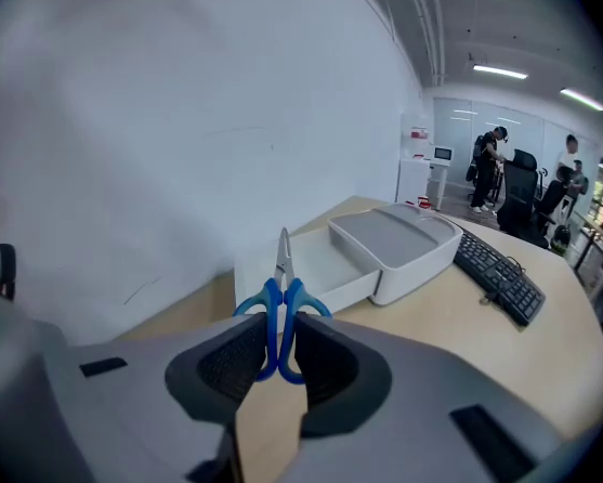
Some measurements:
> distance camera the white open box located at (317, 268)
Measure in cm. Reply in plain English.
The distance from the camera to the white open box located at (317, 268) is 33.0 centimeters.
> distance camera point (428, 169)
Measure in cm. Reply in plain English.
The distance from the camera to point (428, 169) is 127.3 centimeters.
> distance camera point (309, 160)
Measure in cm. Reply in plain English.
The distance from the camera to point (309, 160) is 47.0 centimeters.
> distance camera point (380, 295)
Measure in cm. Reply in plain English.
The distance from the camera to point (380, 295) is 24.5 centimeters.
> distance camera point (361, 139)
Measure in cm. Reply in plain English.
The distance from the camera to point (361, 139) is 69.8 centimeters.
> distance camera point (279, 232)
Measure in cm. Reply in plain English.
The distance from the camera to point (279, 232) is 46.3 centimeters.
> I'd like the distance from the camera to point (151, 283). Measure in cm. Reply in plain English.
From the viewpoint of this photo, point (151, 283) is 23.5 centimeters away.
